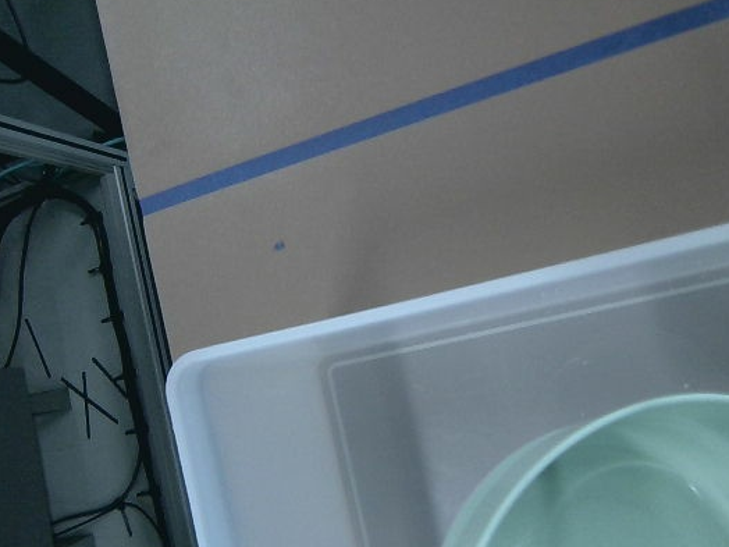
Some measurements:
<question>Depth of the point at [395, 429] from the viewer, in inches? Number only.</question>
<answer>12.1</answer>
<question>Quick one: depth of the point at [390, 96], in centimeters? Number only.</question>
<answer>31.6</answer>
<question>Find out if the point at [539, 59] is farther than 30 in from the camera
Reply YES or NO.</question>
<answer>NO</answer>
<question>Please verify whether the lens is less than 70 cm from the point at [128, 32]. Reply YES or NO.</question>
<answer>YES</answer>
